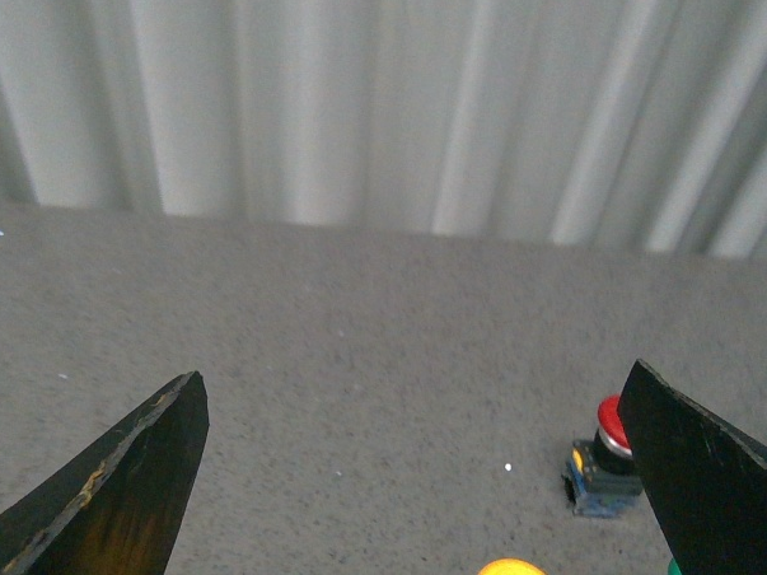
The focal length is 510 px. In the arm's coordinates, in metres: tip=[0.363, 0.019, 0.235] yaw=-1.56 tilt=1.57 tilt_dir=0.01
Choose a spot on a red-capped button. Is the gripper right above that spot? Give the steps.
Red-capped button: at (604, 462)
Where the gripper would land: below the picture
Error right in the picture ≈ 0.148 m
Error up in the picture ≈ 0.121 m
Picture right, in the arm's axes = (cos(yaw), sin(yaw)) = (cos(-1.56), sin(-1.56)) = (0.011, -1.000)
Picture up, in the arm's axes = (-sin(yaw), cos(yaw)) = (1.000, 0.011)
Move = error right × picture right + error up × picture up = 0.148 × (0.011, -1.000) + 0.121 × (1.000, 0.011) = (0.123, -0.147) m
New position = tip + move = (0.363, 0.019) + (0.123, -0.147) = (0.486, -0.128) m
Distance to move = √(0.123² + (-0.147)²) = 0.192 m
Lined up (within 0.02 m)? 0.192 ≥ 0.02, so no
